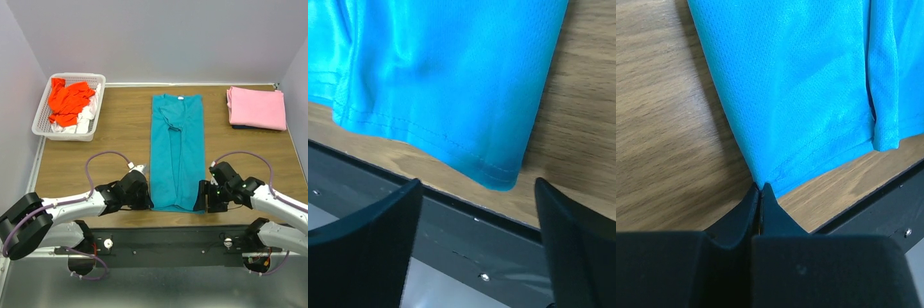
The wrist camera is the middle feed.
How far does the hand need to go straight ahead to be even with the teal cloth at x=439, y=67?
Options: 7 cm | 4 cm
4 cm
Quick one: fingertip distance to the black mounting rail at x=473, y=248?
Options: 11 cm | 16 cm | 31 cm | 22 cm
11 cm
